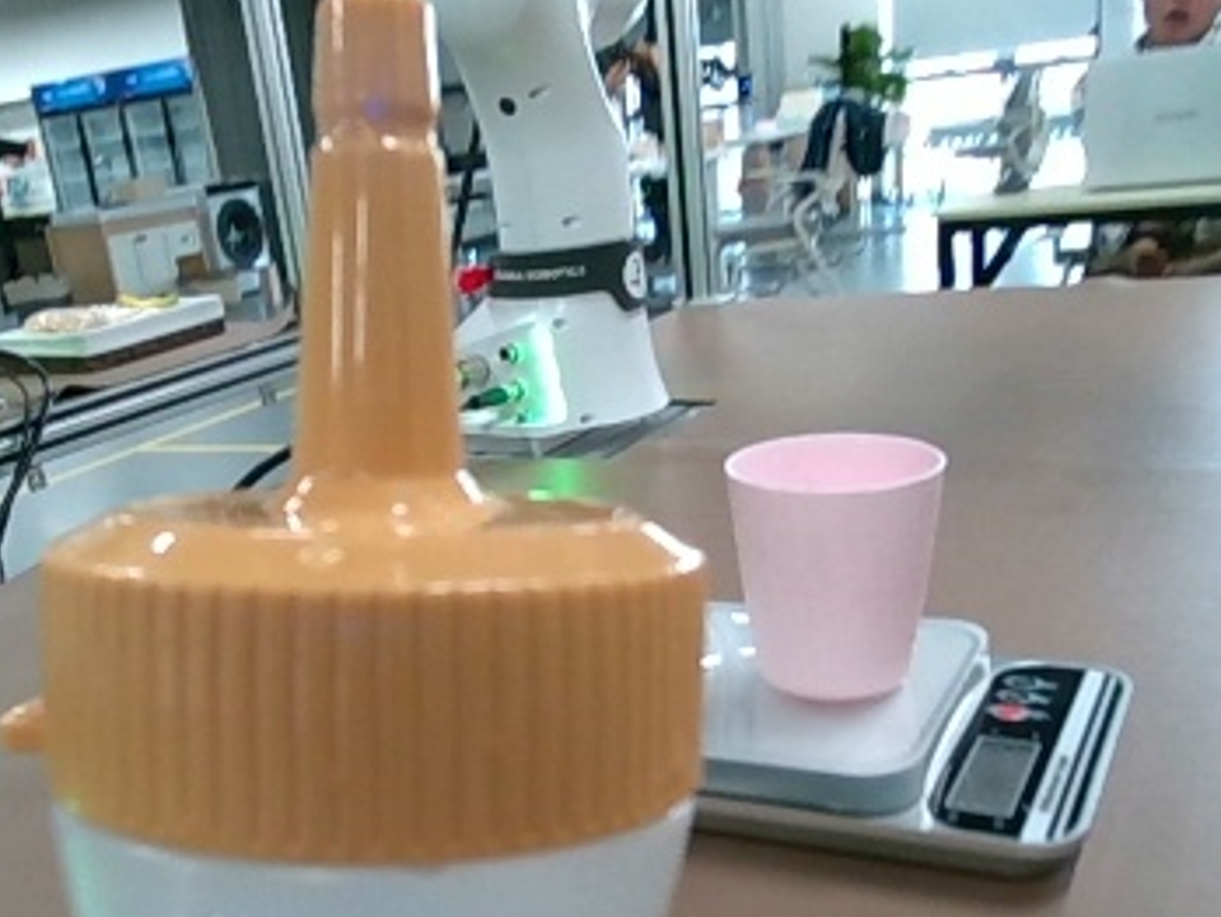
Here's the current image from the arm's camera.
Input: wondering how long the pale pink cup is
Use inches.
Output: 4 in.
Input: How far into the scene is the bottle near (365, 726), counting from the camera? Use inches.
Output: 3 in.
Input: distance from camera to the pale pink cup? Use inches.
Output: 18 in.
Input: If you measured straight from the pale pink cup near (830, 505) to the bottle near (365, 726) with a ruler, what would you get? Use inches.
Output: 15 in.
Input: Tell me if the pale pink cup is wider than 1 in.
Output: Yes.
